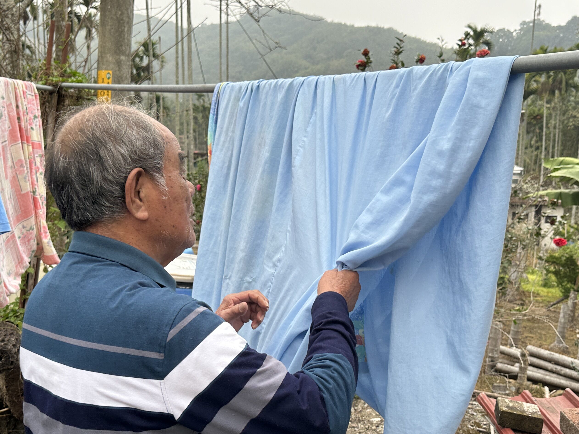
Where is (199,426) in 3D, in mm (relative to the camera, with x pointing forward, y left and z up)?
(1087, 170, -398)

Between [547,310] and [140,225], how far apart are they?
9519 millimetres

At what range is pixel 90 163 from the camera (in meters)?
1.26

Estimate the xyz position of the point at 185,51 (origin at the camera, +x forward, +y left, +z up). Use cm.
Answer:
(1271, 220, 346)

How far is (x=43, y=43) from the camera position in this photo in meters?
11.0

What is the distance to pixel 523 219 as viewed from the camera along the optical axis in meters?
9.10

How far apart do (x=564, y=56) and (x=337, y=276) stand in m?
0.68

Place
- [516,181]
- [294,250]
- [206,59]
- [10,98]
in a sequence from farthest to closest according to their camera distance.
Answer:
[206,59] > [516,181] > [10,98] > [294,250]

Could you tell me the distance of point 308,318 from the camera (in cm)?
148

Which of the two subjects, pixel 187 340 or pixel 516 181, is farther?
pixel 516 181

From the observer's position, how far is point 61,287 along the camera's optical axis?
1.24 meters

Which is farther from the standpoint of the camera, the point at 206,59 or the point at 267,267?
the point at 206,59

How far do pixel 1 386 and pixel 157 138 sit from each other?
3.32 m

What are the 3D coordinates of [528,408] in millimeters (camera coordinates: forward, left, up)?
(2349, -976, -781)

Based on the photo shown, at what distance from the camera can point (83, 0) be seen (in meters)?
14.2

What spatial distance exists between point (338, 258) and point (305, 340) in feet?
0.72

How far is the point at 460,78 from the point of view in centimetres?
137

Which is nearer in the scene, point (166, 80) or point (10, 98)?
point (10, 98)

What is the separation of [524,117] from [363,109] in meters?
36.0

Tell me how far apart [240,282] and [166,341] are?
83cm

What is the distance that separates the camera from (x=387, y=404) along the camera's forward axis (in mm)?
1427

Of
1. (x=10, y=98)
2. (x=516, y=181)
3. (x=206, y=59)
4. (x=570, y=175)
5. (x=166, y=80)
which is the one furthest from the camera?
(x=206, y=59)

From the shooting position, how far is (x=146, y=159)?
1.28 metres
